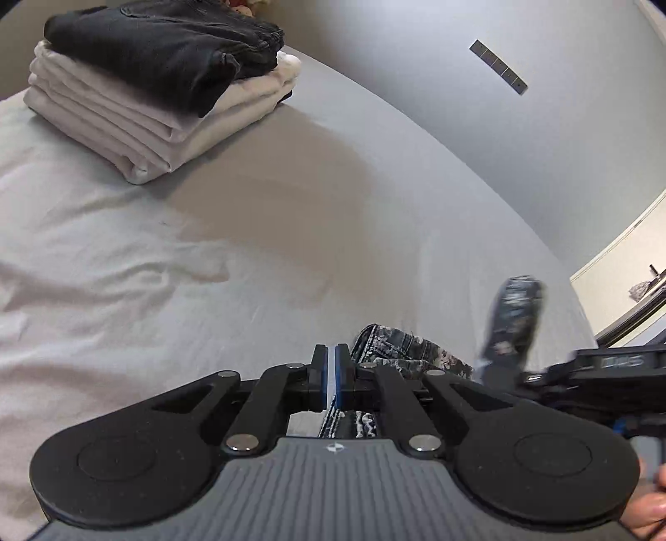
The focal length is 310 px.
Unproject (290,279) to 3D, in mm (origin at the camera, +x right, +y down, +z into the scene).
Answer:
(-45, 2, 310)

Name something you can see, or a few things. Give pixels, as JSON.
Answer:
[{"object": "bunched floral garment", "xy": [399, 353]}]

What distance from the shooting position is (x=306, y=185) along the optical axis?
42.3cm

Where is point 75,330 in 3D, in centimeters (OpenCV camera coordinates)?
(-18.8, 3.9, 16.1)

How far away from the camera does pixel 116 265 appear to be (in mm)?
209

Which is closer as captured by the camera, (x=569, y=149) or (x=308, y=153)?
(x=308, y=153)

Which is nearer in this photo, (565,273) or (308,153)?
(308,153)

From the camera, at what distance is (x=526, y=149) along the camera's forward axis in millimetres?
1619

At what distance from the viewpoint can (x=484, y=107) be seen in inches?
60.82

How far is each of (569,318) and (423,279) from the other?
807mm

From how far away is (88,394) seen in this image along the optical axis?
14.8cm

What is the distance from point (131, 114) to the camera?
0.22 m

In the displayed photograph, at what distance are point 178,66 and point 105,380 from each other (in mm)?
255

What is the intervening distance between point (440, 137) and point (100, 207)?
194.3cm

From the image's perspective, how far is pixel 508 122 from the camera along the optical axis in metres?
1.55

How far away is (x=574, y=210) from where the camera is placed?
1.74 metres

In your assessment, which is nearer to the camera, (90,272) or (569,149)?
(90,272)

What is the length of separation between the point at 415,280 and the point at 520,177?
1.87 m
